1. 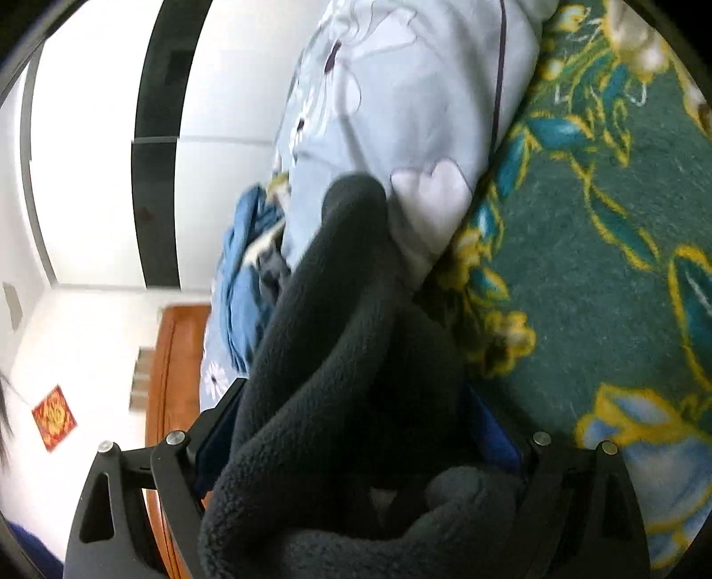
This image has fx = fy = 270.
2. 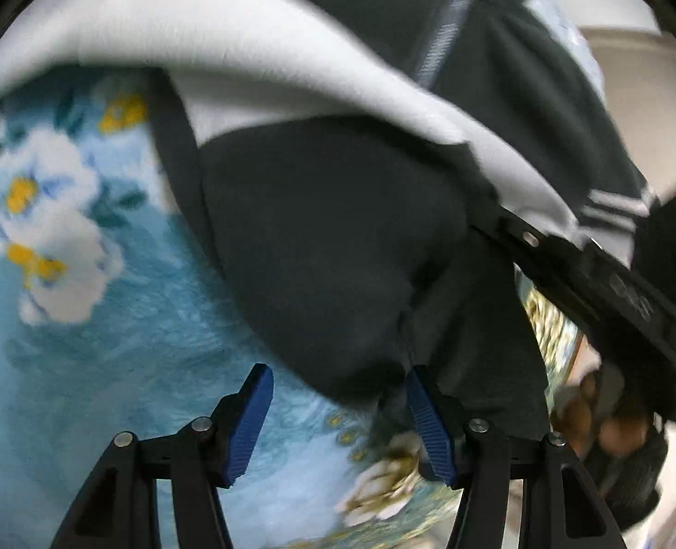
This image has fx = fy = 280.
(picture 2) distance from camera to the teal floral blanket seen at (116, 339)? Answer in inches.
4.2 inches
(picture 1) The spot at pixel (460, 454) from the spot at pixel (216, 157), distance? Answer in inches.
58.1 inches
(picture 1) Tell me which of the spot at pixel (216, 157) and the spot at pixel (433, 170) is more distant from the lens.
the spot at pixel (216, 157)
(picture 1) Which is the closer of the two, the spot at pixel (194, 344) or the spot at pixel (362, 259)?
the spot at pixel (362, 259)
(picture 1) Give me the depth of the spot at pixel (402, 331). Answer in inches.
3.8 inches
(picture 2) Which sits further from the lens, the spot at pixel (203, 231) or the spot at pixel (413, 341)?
the spot at pixel (413, 341)
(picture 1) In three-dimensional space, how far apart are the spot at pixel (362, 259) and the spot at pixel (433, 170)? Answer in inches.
2.4 inches
